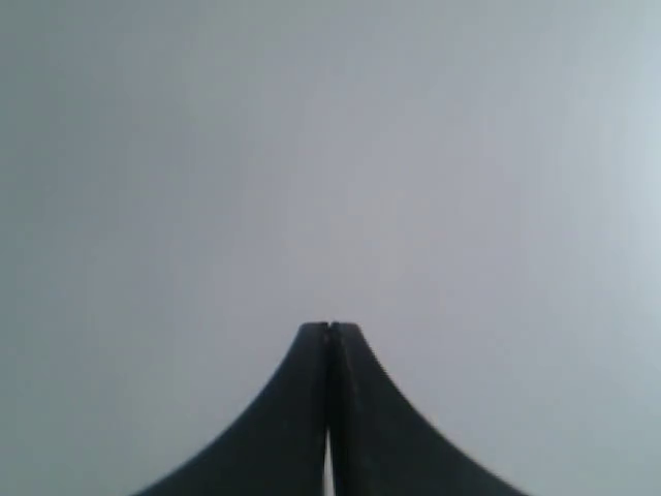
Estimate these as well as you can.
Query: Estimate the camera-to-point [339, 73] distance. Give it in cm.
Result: 45.8 cm
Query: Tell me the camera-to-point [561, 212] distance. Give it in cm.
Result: 44.7 cm
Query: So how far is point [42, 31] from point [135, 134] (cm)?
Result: 12.5 cm
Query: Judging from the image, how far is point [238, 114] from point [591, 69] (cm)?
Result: 31.8 cm
